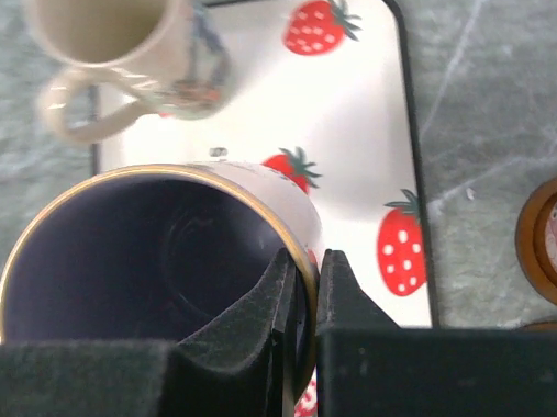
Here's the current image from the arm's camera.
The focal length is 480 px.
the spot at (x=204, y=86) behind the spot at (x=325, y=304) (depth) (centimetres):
26
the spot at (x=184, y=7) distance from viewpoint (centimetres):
28
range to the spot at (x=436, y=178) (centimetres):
37
